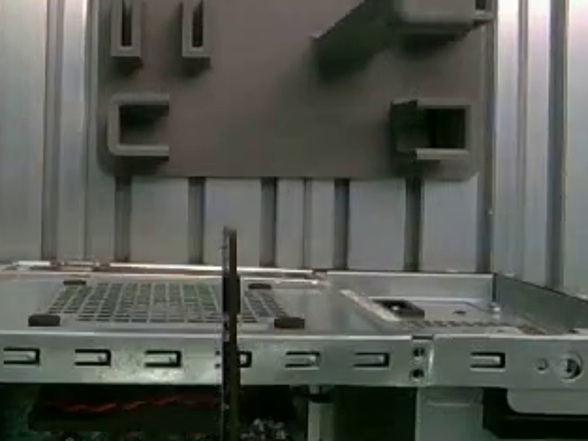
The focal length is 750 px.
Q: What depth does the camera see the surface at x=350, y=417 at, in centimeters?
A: 35.9 cm
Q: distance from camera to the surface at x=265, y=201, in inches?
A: 16.0 in
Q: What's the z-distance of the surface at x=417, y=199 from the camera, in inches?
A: 16.6 in
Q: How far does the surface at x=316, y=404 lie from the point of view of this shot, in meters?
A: 0.407 m
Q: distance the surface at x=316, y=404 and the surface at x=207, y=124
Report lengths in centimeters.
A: 15.9 cm
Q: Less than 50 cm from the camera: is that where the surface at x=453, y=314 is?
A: Yes
